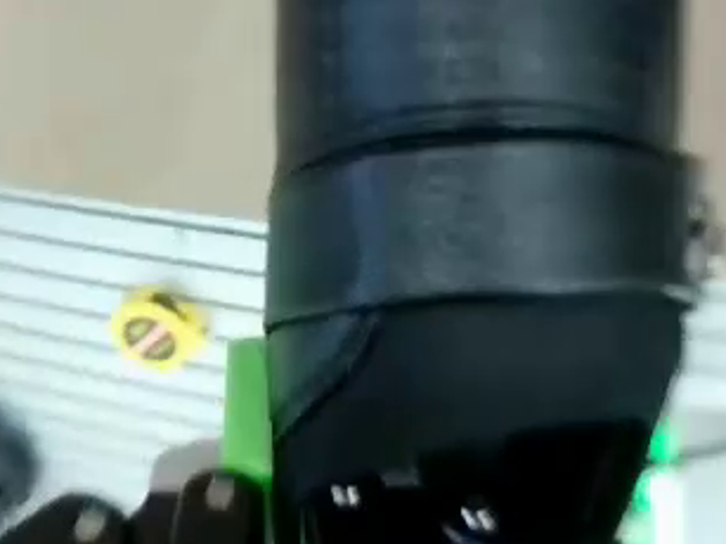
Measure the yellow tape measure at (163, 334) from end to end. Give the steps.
Physical span: about 5.8 cm
Endpoints: (127, 298), (187, 358)
Span in the image = sqrt((187 - 127)^2 + (358 - 298)^2) = 85 px
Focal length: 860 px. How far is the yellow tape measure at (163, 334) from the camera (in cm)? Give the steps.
Distance from the camera = focal length * physical span / span in the image = 860 * 5.8 / 85 = 58.7 cm
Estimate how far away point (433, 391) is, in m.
0.099
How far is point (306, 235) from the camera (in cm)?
10.9
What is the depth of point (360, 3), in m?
0.108
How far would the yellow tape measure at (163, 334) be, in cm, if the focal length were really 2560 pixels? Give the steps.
Distance from the camera = focal length * physical span / span in the image = 2560 * 5.8 / 85 = 174.7 cm
